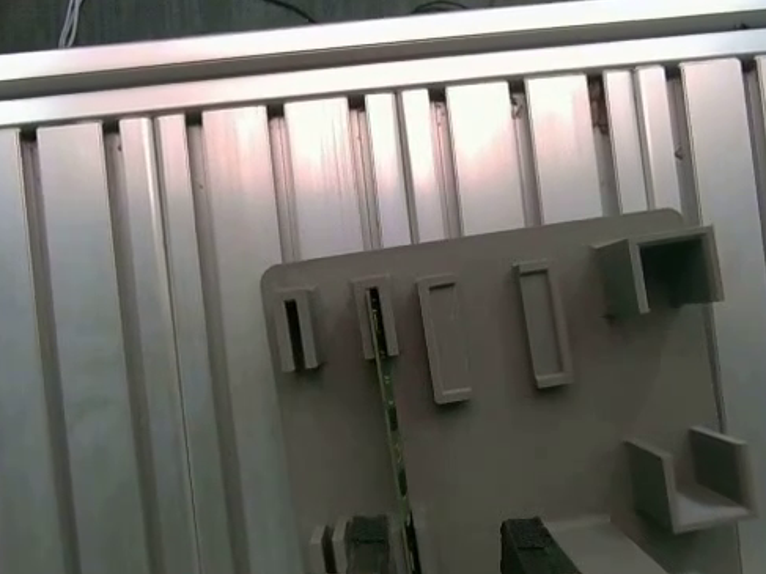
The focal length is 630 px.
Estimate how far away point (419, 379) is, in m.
0.29
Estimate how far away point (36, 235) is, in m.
0.30
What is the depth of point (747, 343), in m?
0.31
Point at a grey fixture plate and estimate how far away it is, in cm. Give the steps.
Pixel: (497, 445)
Edge pixels: (291, 483), (716, 421)
Size in the image = √((716 − 291)² + (483 − 421)²) = 429 px
Physical size ≈ 20.5 cm
Distance = focal length × physical size ÷ size in the image = 630 × 20.5 ÷ 429 = 30.1 cm
